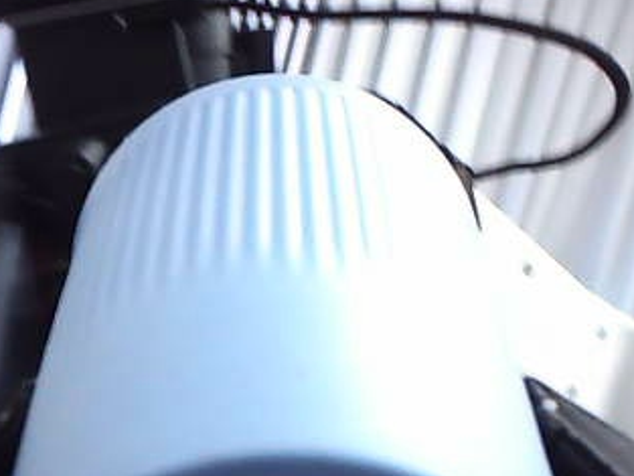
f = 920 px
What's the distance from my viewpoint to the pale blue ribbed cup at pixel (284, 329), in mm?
92 millimetres
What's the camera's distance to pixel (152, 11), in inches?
9.0 inches
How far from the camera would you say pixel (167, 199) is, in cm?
11.8 centimetres
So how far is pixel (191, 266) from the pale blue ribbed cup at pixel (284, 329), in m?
0.017 metres
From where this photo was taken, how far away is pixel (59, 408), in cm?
9.4 centimetres
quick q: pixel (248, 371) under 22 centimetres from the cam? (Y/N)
Y
